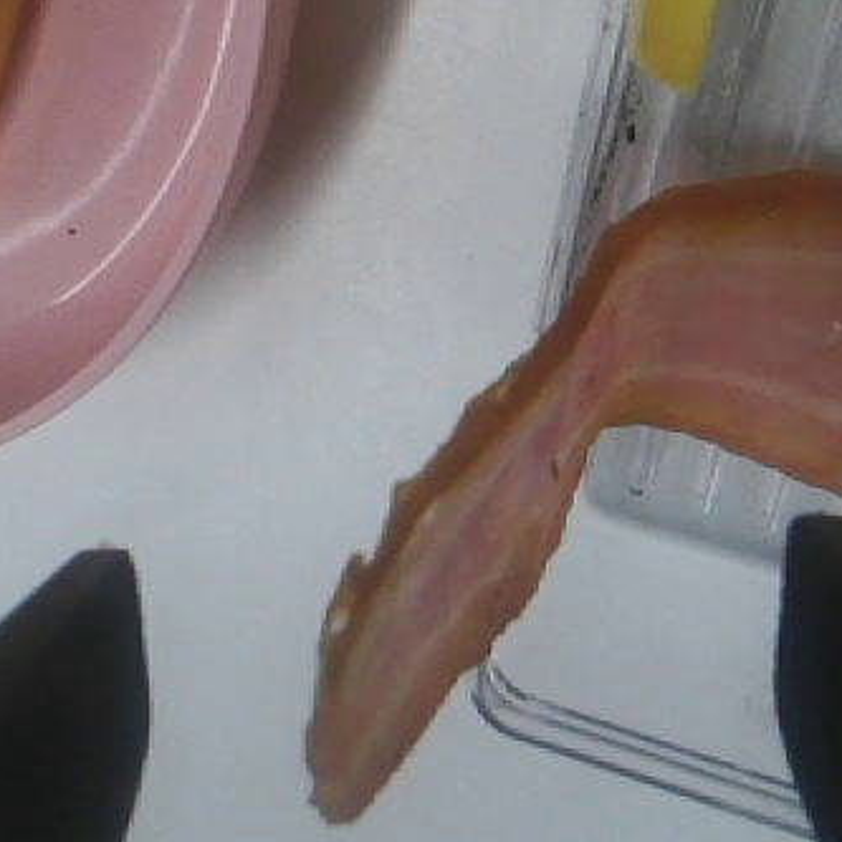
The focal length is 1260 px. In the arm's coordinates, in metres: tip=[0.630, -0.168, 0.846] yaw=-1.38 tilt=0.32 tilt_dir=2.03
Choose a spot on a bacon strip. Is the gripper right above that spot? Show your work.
Bacon strip: pixel (749, 314)
Spot straight below the gripper: (481, 526)
Gap right in the image ≈ 0.024 m
Gap up in the image ≈ -0.005 m, ignoring height (the point only appears above the landing spot because of the viewpoint)
Image right, in the arm's axes = (cos(yaw), sin(yaw)) = (cos(-1.38), sin(-1.38)) = (0.190, -0.982)
Image up, in the arm's axes = (-sin(yaw), cos(yaw)) = (0.982, 0.190)
Move = gap right * image right + gap up * image up = 0.024 * (0.190, -0.982) + (-0.005) * (0.982, 0.190) = (0.000, -0.025) m
New position = tip + move = (0.630, -0.168) + (0.000, -0.025) = (0.630, -0.193) m
Length of the move = sqrt(0.000^2 + (-0.025)^2) = 0.025 m
Lined up (within 0.02 m)? 0.025 >= 0.02, so no
